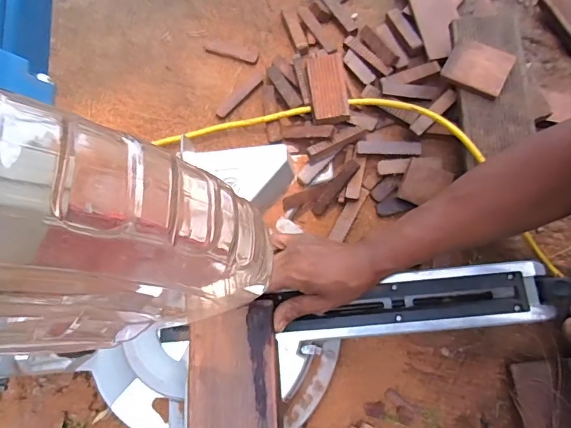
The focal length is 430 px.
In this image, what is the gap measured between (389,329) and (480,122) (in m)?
0.295

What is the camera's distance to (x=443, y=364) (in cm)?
52.1

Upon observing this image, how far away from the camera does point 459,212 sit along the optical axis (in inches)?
15.97

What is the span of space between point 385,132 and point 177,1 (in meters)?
0.421

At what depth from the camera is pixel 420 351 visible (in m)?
0.529

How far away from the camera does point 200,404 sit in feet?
1.416

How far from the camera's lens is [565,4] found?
649 mm

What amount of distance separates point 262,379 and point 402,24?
0.544m

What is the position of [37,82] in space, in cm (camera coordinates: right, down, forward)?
(-11.2, -6.0, 20.3)

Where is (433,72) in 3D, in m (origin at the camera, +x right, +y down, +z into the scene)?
(0.216, -0.207, 0.611)

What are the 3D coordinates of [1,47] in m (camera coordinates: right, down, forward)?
(-0.123, -0.073, 0.196)

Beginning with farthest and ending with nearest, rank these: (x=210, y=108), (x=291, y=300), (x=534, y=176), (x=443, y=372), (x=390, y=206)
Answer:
(x=210, y=108), (x=390, y=206), (x=443, y=372), (x=291, y=300), (x=534, y=176)

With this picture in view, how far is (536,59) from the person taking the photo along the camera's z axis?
2.046 ft

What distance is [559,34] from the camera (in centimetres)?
63.4

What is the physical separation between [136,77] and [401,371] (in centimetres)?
58.0

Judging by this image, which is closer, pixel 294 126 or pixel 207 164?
pixel 207 164

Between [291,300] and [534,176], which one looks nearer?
[534,176]

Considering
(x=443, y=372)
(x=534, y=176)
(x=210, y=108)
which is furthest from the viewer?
(x=210, y=108)

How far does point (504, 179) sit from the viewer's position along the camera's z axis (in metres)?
0.384

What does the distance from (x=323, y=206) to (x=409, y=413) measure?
0.281m

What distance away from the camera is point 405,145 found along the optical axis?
586 millimetres

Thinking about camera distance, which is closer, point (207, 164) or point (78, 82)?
point (207, 164)

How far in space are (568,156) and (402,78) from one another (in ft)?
1.015
